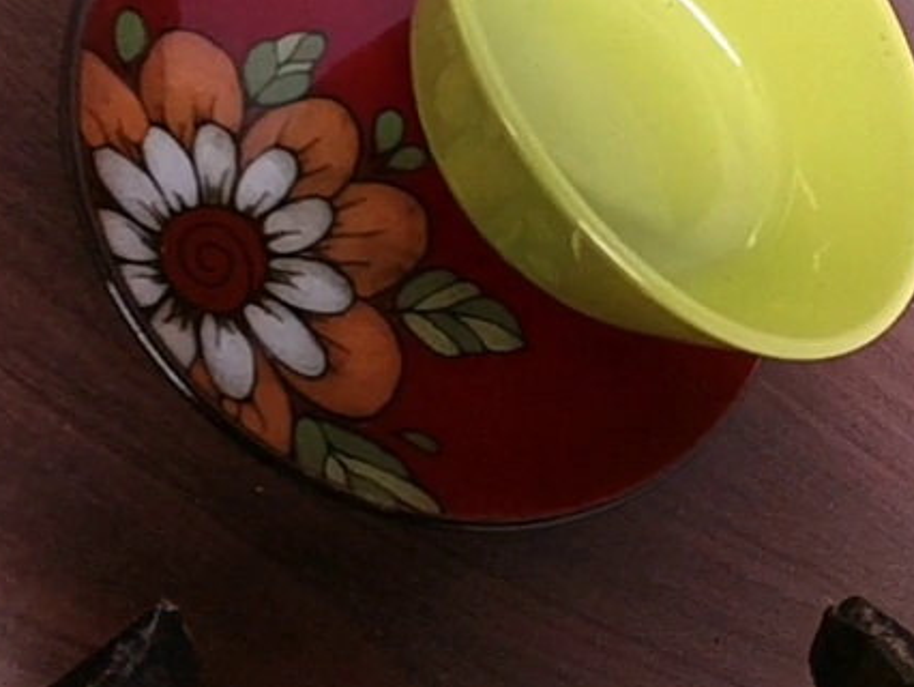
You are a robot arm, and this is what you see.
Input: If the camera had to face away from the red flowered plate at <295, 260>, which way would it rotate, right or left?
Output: right
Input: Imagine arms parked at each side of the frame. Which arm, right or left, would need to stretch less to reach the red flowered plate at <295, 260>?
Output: left
